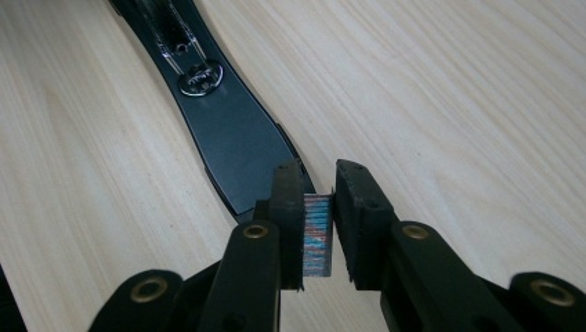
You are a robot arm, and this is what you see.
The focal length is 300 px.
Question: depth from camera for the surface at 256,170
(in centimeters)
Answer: 16.6

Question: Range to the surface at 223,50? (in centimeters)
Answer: 20.1

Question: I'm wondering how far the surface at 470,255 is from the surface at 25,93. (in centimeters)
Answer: 29.7

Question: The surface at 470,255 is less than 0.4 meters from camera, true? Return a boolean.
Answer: True

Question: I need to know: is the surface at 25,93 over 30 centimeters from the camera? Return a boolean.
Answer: False

